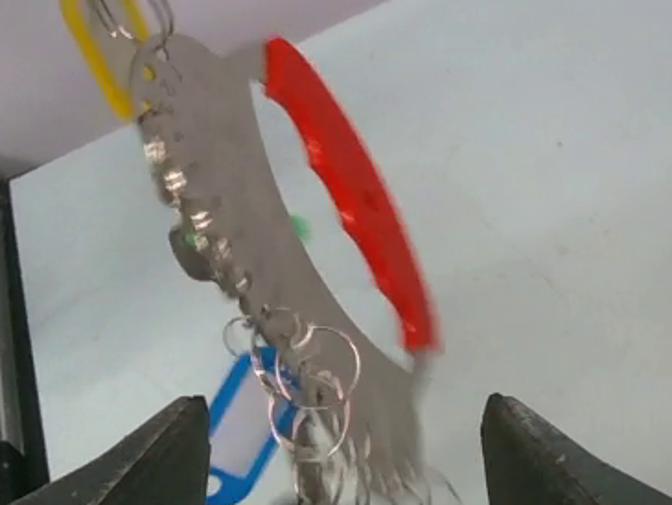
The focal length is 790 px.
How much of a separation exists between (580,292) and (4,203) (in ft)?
1.67

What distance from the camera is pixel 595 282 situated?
44.4 cm

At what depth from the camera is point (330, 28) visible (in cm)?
73.4

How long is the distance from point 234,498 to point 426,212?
224mm

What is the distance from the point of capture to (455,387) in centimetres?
42.1

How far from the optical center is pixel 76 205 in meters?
0.66

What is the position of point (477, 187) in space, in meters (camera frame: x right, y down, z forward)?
(0.094, -0.042, 0.529)

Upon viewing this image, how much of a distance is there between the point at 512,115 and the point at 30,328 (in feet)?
1.23

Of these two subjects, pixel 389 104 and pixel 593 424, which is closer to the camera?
pixel 593 424

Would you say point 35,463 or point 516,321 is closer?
point 516,321

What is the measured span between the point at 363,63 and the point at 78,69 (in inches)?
10.66

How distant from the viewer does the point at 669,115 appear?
52.6cm

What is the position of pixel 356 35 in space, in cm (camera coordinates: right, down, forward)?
(1.8, -18.8, 71.4)

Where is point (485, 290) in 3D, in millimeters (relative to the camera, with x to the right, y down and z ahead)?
(88, 23, 464)

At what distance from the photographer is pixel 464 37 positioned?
0.66m

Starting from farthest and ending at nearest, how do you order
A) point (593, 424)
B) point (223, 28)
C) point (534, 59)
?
1. point (223, 28)
2. point (534, 59)
3. point (593, 424)

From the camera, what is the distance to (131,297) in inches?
21.74

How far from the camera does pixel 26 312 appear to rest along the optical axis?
0.57 metres

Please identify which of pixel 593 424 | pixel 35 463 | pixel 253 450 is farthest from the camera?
pixel 35 463

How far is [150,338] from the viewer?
1.702 feet

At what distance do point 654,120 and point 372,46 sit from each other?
259 millimetres

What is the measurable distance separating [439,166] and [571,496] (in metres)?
0.47

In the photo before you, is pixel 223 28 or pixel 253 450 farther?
pixel 223 28
